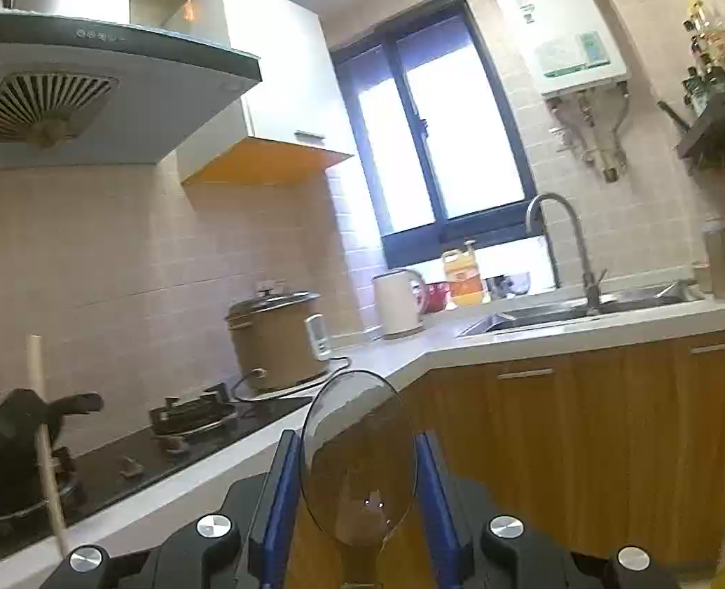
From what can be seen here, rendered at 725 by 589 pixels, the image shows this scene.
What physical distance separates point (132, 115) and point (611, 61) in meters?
1.456

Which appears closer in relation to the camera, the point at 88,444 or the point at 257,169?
the point at 88,444

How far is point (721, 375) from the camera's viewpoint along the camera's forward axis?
74.4 centimetres

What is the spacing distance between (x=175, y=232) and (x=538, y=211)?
1.276 m

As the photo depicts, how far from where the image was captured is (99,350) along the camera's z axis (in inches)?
38.63

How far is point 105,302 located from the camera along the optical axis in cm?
102.5

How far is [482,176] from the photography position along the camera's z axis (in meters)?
1.678

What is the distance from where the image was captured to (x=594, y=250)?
139.5cm

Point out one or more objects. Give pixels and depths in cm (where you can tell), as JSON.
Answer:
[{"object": "stick", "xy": [45, 440]}, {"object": "white counter", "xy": [506, 341], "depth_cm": 104.0}, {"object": "spoon", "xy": [360, 461], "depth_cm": 12.0}, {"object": "black stove", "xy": [139, 461]}]

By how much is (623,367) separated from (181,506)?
3.157 ft

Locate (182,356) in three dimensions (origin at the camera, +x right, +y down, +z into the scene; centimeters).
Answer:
(-53.5, 17.4, 119.5)

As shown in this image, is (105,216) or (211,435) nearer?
(211,435)

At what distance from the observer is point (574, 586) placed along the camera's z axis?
0.057 metres

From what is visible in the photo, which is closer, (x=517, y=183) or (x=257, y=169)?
(x=257, y=169)

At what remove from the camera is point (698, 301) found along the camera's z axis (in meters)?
0.848

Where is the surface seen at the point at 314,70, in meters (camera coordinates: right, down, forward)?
(-0.177, -0.843, 1.454)

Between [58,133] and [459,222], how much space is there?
146.0cm

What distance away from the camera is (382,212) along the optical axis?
1923 millimetres
